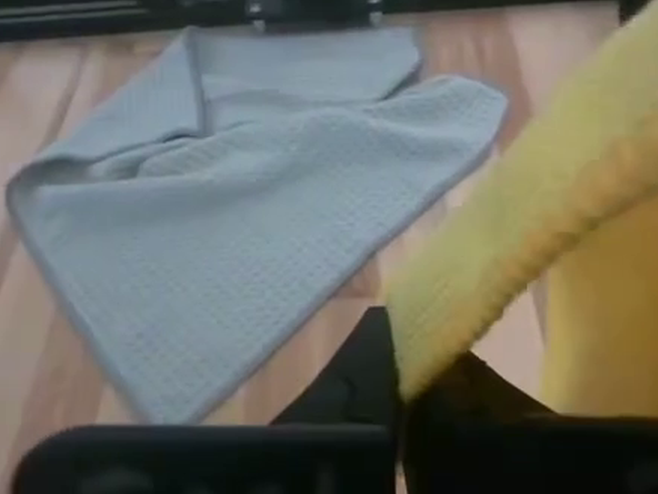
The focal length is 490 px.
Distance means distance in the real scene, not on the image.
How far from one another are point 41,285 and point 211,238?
0.119 metres

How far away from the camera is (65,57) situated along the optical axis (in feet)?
1.509

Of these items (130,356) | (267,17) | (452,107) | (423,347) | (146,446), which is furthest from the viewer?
(267,17)

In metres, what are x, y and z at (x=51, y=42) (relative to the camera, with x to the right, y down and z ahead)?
(-0.271, -0.200, 0.474)

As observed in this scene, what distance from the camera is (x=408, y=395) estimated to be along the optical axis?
0.250ft

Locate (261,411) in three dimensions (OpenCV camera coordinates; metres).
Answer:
(-0.038, 0.094, 0.279)

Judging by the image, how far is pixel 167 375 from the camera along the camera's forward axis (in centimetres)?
29.3

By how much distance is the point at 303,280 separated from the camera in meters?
0.317

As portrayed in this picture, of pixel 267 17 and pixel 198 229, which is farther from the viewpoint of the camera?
pixel 267 17

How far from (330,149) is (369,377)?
310 mm

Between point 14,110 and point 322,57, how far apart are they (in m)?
0.275

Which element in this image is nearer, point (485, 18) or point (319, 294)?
point (319, 294)

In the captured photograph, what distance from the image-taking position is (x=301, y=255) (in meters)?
0.326

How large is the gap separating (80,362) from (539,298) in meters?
0.287

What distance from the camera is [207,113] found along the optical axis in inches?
15.95

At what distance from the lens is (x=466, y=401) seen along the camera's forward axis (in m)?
0.064

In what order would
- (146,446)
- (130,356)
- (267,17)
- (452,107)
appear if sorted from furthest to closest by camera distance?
(267,17) → (452,107) → (130,356) → (146,446)

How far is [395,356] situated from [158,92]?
15.66 inches

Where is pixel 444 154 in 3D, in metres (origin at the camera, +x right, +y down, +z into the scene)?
(0.087, -0.069, 0.362)

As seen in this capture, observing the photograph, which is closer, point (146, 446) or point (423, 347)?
point (146, 446)

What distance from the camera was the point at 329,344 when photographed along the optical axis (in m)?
0.296

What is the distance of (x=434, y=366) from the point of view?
74 mm

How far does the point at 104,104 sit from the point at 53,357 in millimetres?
224
